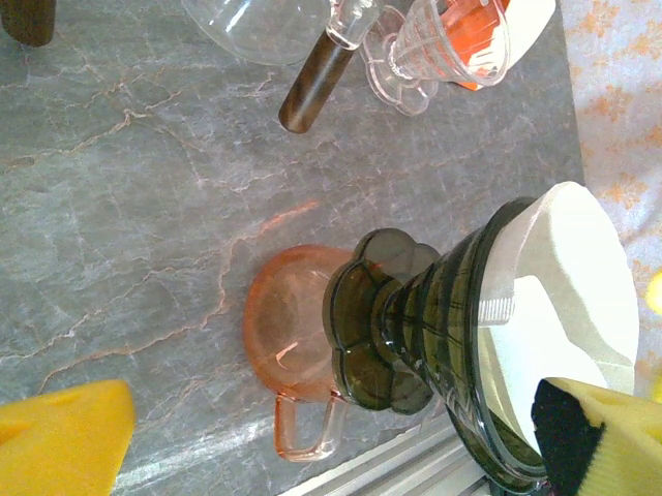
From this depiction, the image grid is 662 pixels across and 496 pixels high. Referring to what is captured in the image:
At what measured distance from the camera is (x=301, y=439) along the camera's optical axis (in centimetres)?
27.4

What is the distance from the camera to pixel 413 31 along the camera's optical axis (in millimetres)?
311

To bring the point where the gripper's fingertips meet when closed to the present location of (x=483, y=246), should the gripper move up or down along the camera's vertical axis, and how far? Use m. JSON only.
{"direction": "up", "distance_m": 0.036}

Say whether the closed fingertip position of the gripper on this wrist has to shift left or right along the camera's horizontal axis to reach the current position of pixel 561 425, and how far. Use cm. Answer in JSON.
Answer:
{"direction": "right", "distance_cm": 4.7}

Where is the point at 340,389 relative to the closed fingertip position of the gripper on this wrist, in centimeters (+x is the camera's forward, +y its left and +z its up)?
(9.4, -0.6, -3.0)

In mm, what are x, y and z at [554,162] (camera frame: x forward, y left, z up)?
(569, -323, 122)

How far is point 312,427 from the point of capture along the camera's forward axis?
0.921ft

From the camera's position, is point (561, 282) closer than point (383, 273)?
Yes

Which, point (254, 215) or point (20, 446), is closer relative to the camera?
point (20, 446)

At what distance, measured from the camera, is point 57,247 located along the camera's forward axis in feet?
0.659

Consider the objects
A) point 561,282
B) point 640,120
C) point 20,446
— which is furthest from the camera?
point 640,120

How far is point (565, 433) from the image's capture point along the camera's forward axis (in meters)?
0.081

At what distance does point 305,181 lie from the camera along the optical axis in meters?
0.299

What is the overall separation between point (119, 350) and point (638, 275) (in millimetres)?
734

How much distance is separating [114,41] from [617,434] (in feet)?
0.902

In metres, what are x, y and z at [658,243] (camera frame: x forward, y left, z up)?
(0.612, -0.505, 0.009)

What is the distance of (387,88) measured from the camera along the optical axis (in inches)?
13.99

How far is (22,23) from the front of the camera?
17.7cm

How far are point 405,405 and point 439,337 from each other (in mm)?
81

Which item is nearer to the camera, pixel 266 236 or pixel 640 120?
pixel 266 236

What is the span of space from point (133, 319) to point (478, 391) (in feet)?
0.584

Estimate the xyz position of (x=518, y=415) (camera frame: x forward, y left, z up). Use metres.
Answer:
(0.122, -0.058, -0.051)

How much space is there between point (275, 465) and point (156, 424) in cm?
8.5

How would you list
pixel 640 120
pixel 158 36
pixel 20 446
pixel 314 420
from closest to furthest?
1. pixel 20 446
2. pixel 158 36
3. pixel 314 420
4. pixel 640 120

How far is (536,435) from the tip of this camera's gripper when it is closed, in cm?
4.8

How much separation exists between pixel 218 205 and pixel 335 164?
10.5cm

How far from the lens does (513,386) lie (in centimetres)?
12.3
